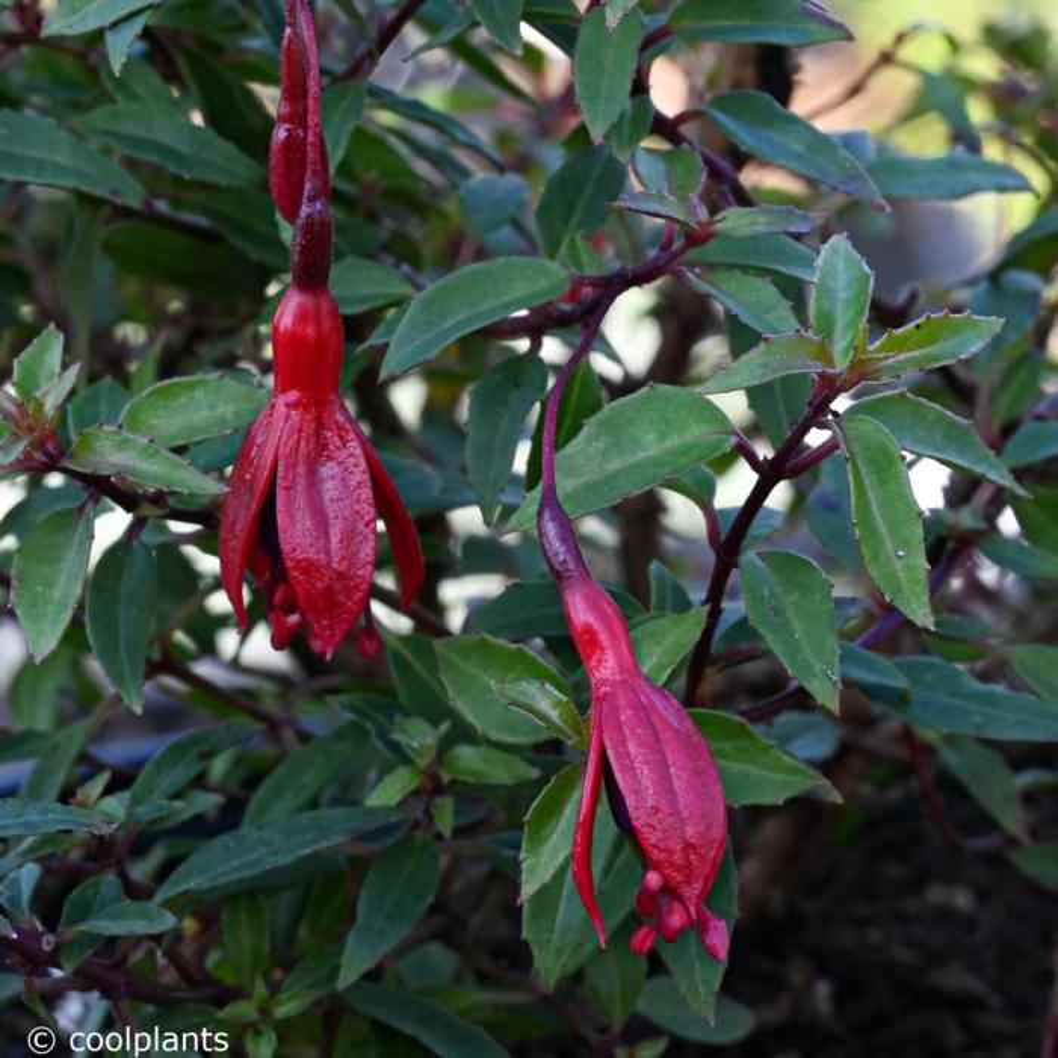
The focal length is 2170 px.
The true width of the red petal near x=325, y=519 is 0.9 centimeters.
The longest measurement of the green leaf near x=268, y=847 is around 3.0 centimeters.
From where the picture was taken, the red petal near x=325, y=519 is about 21.7 centimeters away.
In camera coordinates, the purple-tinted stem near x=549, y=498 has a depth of 21.9 centimeters.
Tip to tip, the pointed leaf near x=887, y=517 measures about 2.2 centimeters.
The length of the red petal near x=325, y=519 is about 2.5 centimeters.
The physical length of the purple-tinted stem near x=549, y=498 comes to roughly 3.0 centimeters.
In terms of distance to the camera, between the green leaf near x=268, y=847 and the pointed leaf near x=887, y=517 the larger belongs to the green leaf.
